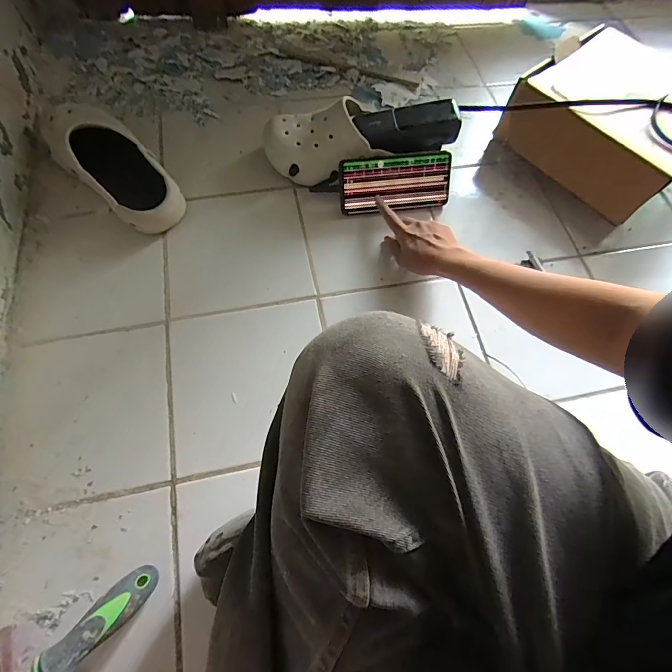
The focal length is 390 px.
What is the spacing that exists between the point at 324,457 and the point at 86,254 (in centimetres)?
50.6

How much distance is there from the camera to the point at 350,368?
24.6 cm

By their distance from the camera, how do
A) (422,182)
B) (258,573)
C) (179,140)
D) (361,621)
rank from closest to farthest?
(361,621) → (258,573) → (422,182) → (179,140)

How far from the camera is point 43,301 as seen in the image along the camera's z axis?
516 mm

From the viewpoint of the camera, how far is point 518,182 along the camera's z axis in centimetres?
62.7

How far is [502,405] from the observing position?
0.872 ft

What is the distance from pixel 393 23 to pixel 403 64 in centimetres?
15.7

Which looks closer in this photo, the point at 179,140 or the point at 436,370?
the point at 436,370

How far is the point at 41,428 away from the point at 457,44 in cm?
99.5

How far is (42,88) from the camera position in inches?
25.81

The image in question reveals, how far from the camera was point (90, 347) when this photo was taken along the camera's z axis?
19.46 inches

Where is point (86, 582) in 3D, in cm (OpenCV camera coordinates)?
(-25.4, 25.1, 39.4)

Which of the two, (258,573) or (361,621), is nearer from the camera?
(361,621)

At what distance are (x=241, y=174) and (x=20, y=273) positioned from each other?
338 millimetres

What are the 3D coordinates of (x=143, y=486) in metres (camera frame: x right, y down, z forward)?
(-0.215, 0.168, 0.432)

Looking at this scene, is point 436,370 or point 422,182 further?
point 422,182

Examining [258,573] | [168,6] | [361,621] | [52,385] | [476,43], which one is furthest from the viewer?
[476,43]

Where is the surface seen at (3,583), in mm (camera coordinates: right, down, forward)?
(-335, 249, 390)

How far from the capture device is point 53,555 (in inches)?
15.82

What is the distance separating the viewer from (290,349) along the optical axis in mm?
500

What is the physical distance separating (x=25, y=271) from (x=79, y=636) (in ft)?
1.48

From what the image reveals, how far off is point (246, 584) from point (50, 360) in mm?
383

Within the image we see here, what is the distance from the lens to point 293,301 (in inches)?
20.96
